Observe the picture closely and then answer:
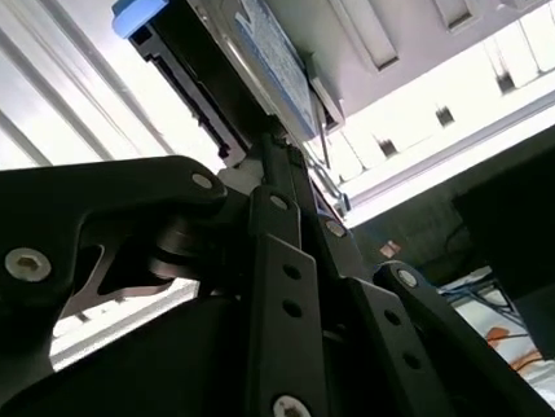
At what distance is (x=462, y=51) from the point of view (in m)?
0.301

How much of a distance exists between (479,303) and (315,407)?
1.381 metres

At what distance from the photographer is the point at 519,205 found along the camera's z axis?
3.910 feet

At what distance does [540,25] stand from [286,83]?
0.592 feet

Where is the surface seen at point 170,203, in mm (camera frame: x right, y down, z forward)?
(-22, -1, 103)

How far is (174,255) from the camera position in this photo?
110mm

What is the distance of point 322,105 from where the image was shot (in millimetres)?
280

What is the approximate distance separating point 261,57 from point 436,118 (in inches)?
7.05

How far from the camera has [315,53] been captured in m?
0.296

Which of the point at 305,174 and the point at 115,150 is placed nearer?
the point at 305,174

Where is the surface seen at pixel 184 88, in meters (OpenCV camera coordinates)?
(-0.029, -0.037, 0.157)

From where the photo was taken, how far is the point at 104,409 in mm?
63

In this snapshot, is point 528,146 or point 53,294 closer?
point 53,294

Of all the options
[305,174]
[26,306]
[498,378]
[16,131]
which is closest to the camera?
[26,306]

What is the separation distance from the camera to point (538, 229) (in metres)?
1.113

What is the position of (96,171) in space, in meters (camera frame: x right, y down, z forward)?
(-0.036, -0.007, 0.098)

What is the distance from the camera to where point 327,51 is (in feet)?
0.970

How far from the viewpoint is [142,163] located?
0.107 m

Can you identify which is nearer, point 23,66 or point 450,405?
point 450,405

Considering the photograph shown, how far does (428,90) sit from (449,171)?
2.41 inches

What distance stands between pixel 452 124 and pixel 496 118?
0.088 ft

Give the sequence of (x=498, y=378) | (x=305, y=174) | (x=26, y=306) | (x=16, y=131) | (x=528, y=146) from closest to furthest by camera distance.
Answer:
(x=26, y=306) → (x=498, y=378) → (x=305, y=174) → (x=16, y=131) → (x=528, y=146)

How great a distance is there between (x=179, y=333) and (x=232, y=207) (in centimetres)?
4.3
